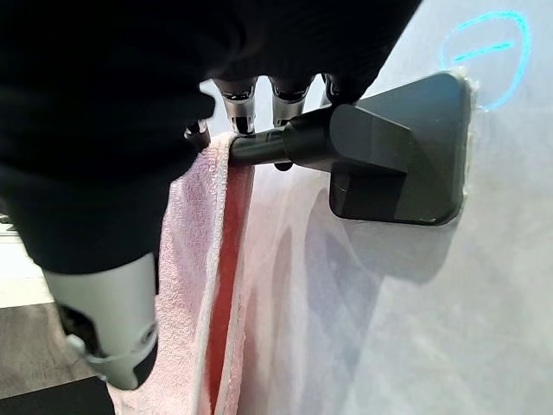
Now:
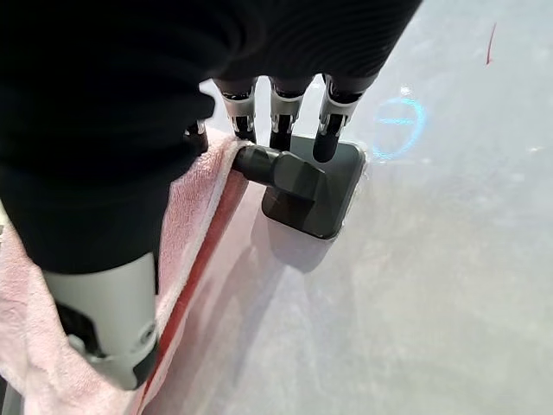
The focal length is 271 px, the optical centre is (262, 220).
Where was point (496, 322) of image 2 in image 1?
out of view
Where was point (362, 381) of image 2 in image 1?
out of view
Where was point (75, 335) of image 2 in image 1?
on the gripper
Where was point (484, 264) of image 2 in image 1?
out of view
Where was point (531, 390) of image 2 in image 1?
out of view
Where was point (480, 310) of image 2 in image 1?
out of view
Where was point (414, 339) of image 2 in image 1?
out of view
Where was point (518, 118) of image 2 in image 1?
out of view
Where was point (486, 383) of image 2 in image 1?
out of view
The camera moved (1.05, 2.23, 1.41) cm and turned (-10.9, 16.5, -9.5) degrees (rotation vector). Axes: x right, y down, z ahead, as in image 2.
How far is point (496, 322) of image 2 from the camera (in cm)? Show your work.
Match in image 1: out of view, so can't triangulate
Estimated depth ≈ 13.7 cm
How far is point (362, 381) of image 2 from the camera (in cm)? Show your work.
Match in image 1: out of view, so can't triangulate
Estimated depth ≈ 17.4 cm
